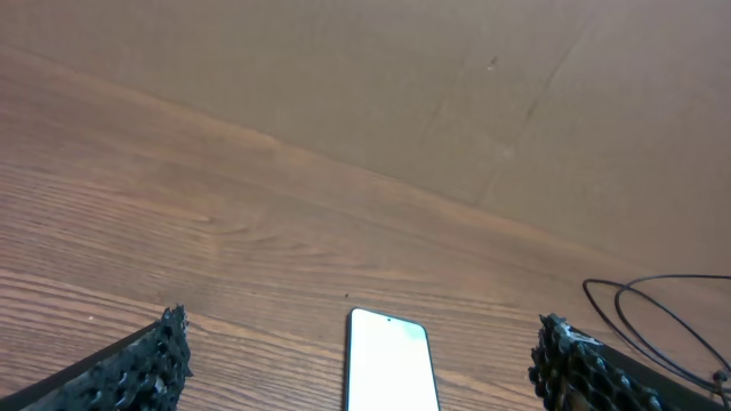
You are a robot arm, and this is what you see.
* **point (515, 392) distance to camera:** 0.33m.
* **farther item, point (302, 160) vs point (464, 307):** Point (302, 160).
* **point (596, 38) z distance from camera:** 0.54m.
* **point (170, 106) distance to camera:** 0.55m.
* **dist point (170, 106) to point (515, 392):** 0.57m.
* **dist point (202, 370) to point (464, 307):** 0.27m.
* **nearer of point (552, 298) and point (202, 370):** Point (202, 370).
